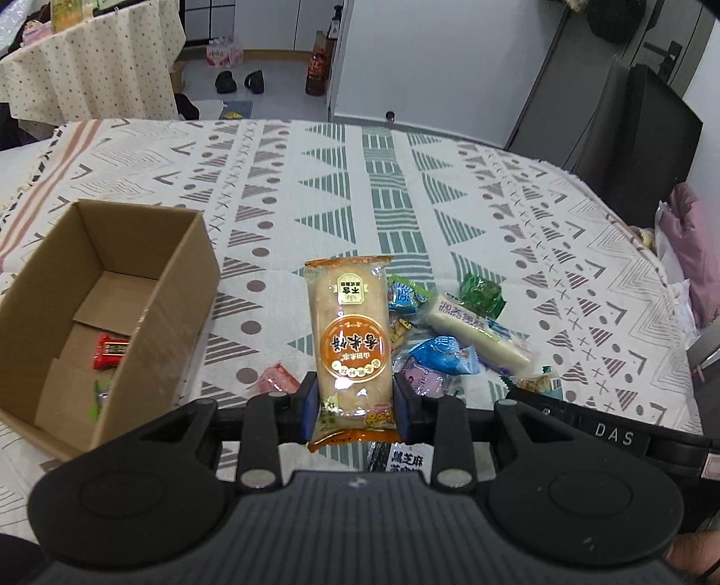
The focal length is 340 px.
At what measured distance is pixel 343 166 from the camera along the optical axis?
0.486 m

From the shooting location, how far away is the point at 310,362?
0.937 feet

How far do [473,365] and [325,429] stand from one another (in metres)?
0.177

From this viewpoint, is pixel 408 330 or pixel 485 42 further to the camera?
pixel 485 42

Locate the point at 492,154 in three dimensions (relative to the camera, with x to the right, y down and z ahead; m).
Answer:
(0.274, -0.291, 0.587)

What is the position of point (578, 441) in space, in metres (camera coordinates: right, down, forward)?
(0.054, 0.035, 0.063)

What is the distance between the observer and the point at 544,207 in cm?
50.5

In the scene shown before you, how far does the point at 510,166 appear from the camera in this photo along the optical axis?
1.874ft

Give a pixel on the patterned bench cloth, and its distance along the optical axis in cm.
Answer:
[315, 180], 45.3 cm

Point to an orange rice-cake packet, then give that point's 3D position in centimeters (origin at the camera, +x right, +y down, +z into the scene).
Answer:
[349, 333], at (-0.3, 1.5, 14.9)

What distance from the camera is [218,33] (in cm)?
212.7

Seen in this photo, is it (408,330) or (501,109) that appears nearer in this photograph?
(408,330)

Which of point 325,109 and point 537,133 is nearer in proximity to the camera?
point 537,133

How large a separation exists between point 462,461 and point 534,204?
56.2 cm

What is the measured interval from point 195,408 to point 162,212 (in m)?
0.210

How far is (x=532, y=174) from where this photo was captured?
0.570 meters

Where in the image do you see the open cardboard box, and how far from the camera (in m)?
(180, 288), 0.218 m

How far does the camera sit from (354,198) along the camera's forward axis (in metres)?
0.439

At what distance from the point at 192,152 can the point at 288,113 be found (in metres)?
1.262

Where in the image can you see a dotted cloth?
(90,68)

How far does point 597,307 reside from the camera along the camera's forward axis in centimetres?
39.1
